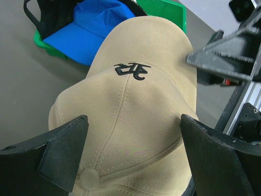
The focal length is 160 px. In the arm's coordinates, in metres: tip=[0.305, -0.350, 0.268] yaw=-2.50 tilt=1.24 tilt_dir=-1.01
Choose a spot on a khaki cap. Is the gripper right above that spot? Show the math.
Khaki cap: at (134, 110)
Spot straight below the gripper: (132, 119)
Gap right in the picture ≈ 0.001 m
Gap up in the picture ≈ 0.008 m
Picture right, in the arm's axes = (cos(yaw), sin(yaw)) = (cos(-2.50), sin(-2.50)) = (-0.801, -0.598)
Picture up, in the arm's axes = (-sin(yaw), cos(yaw)) = (0.598, -0.801)
Move = gap right * picture right + gap up * picture up = 0.001 * (-0.801, -0.598) + 0.008 * (0.598, -0.801) = (0.004, -0.007) m
Goal = tip + move = (0.305, -0.350) + (0.004, -0.007) = (0.309, -0.357) m
Distance to move = sqrt(0.004^2 + (-0.007)^2) = 0.008 m
Lined up (within 0.02 m)? 0.008 < 0.02, so yes
